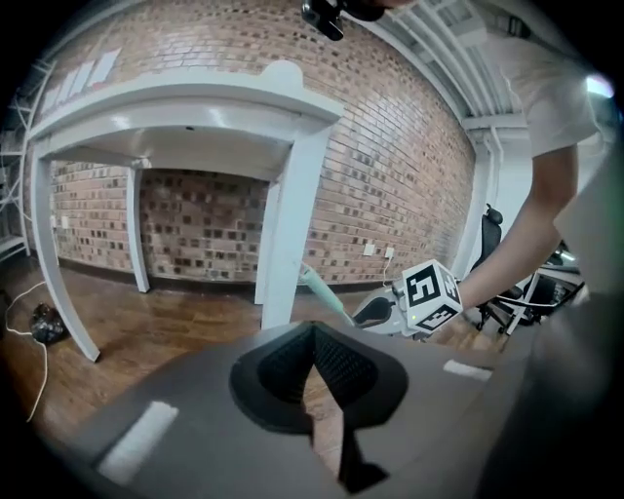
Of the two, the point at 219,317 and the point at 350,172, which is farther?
the point at 350,172

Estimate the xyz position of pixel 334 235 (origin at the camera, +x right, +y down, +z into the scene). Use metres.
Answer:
(0.154, -0.091, 0.959)

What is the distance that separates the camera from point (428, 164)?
42.83 inches

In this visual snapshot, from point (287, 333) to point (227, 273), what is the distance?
85.6 centimetres

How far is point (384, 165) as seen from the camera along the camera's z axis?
0.924 meters

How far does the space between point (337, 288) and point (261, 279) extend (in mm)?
594

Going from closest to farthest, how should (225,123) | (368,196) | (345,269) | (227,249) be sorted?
(225,123) → (227,249) → (368,196) → (345,269)

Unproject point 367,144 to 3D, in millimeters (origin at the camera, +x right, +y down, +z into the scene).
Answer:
(372, -701, 830)

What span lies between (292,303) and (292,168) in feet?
0.795

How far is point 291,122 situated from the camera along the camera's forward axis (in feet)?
0.587

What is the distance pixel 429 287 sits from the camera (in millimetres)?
163

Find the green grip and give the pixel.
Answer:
(320, 290)

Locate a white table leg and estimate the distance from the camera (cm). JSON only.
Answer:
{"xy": [287, 224], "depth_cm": 23.2}

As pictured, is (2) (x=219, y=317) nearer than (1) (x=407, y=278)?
No

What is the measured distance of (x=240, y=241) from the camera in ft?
2.504

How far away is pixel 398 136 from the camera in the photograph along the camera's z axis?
88.5cm

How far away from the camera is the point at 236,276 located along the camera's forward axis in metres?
0.814

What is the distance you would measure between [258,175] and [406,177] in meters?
1.147

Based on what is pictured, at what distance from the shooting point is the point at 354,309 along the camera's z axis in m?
0.962
